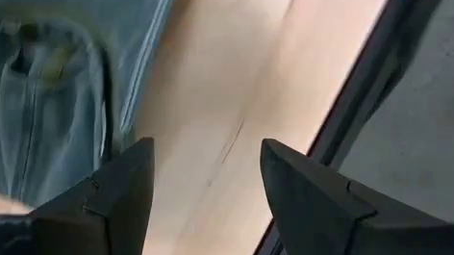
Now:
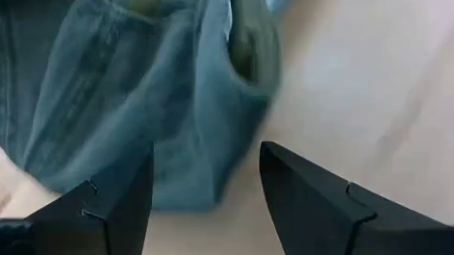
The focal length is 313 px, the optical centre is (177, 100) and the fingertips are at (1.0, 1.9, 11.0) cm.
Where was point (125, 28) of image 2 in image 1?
[45, 97]
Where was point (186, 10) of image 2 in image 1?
[84, 72]
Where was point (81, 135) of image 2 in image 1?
[41, 177]
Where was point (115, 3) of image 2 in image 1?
[31, 80]
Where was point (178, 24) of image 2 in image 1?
[82, 86]
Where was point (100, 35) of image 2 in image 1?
[28, 105]
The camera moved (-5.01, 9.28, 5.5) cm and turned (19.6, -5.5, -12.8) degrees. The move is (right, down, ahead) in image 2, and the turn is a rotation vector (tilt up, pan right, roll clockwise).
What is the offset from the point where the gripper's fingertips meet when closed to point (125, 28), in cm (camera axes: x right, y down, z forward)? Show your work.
Same point in image 1: (45, 97)
Lens distortion: small
With the camera's turn undone = (45, 97) rotated by (-19.6, 5.5, 12.8) degrees = (66, 178)
Shift in y = 178 - 28 = 150 px
Pixels from centre = 178 - 100 = 78 px
Depth = (focal length * move down - pixels from centre * move ahead) / shift = (313 * 9.28 - 78 * 5.5) / 150 = (2904.64 - 429) / 150 = 2475.64 / 150 = 16.5 cm
Right of the camera = (x - centre x) * depth / focal length = (125 - 177) * 16.5 / 313 = -2.7 cm
Down from the camera = (y - centre y) * depth / focal length = (28 - 100) * 16.5 / 313 = -3.8 cm
Offset = (right, down, depth) - fingertips = (-2.7, -3.8, 16.5) - (1.0, 1.9, 11.0) = (-3.7, -5.7, 5.5) cm
Between the fingers? no
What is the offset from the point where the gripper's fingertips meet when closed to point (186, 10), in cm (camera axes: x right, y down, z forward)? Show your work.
Same point in image 1: (84, 72)
Lens distortion: small
With the camera's turn undone = (84, 72) rotated by (-19.6, 5.5, 12.8) degrees = (111, 163)
Shift in y = 163 - 10 = 153 px
Pixels from centre = 163 - 100 = 63 px
Depth = (focal length * move down - pixels from centre * move ahead) / shift = (313 * 9.28 - 63 * 5.5) / 153 = (2904.64 - 346.5) / 153 = 2558.14 / 153 = 16.7 cm
Right of the camera = (x - centre x) * depth / focal length = (186 - 177) * 16.7 / 313 = 0.5 cm
Down from the camera = (y - centre y) * depth / focal length = (10 - 100) * 16.7 / 313 = -4.8 cm
Offset = (right, down, depth) - fingertips = (0.5, -4.8, 16.7) - (1.0, 1.9, 11.0) = (-0.5, -6.7, 5.7) cm
Between the fingers? no
